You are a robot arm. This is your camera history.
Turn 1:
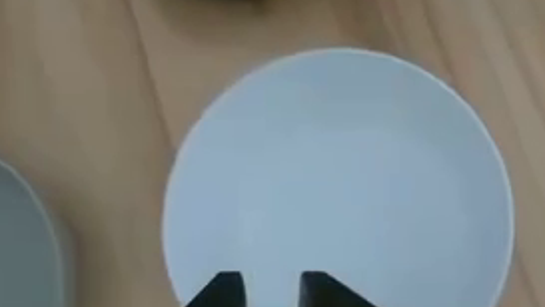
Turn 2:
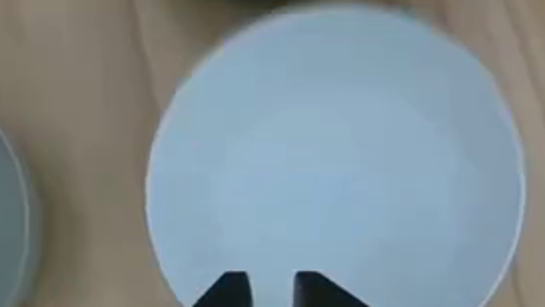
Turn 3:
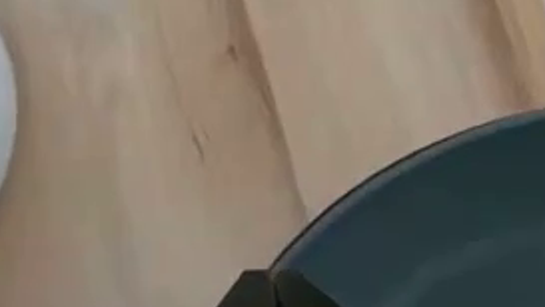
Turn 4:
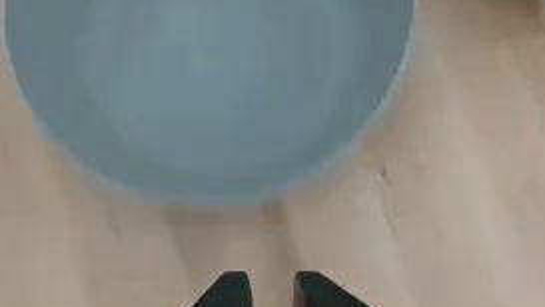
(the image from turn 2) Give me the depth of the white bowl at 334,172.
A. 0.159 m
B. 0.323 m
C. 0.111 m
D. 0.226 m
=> B. 0.323 m
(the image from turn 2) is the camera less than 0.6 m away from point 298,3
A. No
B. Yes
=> B. Yes
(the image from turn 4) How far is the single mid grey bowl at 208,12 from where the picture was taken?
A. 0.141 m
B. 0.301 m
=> B. 0.301 m
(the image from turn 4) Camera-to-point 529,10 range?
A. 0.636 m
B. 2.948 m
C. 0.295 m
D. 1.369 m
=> C. 0.295 m
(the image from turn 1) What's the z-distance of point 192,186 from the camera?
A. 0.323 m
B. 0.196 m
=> A. 0.323 m
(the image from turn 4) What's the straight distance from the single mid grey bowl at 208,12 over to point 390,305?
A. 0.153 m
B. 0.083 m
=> A. 0.153 m
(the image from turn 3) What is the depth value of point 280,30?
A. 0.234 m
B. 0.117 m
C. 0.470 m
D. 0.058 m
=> A. 0.234 m
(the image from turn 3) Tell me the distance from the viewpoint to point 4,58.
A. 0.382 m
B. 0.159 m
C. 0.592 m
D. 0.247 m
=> D. 0.247 m
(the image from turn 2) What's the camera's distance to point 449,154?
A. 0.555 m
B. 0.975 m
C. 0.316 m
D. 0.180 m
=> C. 0.316 m
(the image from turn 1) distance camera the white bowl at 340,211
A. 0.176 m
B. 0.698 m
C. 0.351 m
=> C. 0.351 m
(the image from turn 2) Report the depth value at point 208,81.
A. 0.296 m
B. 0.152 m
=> A. 0.296 m
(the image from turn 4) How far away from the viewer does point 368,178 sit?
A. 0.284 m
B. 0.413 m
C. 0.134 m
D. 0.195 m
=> A. 0.284 m
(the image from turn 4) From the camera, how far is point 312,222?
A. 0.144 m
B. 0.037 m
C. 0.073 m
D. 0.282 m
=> D. 0.282 m
